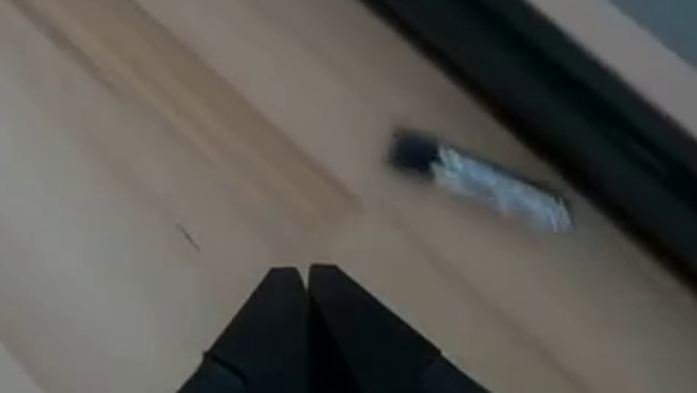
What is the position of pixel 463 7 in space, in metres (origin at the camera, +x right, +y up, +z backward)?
(0.026, 0.044, -0.172)

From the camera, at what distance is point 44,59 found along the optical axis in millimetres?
185

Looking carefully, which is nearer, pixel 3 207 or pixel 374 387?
pixel 374 387

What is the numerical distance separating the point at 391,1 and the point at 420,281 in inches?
2.75

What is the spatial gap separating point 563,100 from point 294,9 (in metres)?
0.070

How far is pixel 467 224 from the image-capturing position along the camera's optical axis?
0.594 feet

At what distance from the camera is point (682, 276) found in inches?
7.10

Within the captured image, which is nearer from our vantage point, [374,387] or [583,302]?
[374,387]

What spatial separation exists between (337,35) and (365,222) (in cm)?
4.9

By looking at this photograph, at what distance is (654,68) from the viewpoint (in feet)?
0.584

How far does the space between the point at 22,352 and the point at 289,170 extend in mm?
85

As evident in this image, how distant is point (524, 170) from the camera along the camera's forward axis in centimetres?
18.3

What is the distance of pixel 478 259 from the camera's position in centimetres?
18.0

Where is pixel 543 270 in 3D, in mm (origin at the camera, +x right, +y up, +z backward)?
(45, -18, -180)

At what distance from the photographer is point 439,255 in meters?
0.180

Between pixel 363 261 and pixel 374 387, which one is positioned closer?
pixel 374 387

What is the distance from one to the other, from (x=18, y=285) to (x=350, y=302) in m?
0.123

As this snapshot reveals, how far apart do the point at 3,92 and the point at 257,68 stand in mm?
72

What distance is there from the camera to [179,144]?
18.3 centimetres

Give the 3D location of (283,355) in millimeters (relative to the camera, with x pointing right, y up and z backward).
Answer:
(-7, -17, -75)

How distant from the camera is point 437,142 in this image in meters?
0.183
